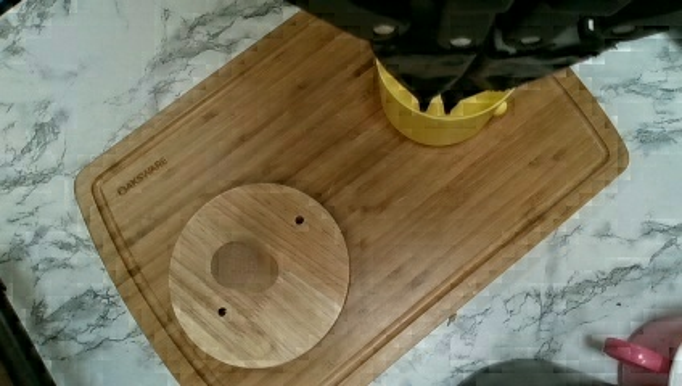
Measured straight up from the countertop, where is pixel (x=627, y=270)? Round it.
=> Approx. 0.00 meters.
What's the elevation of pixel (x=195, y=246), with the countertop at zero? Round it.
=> Approx. 0.04 meters.
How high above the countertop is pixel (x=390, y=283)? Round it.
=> Approx. 0.02 meters.
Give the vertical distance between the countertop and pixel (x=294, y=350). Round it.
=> Approx. 0.04 meters.
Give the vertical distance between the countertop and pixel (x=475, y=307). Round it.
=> Approx. 0.00 meters.
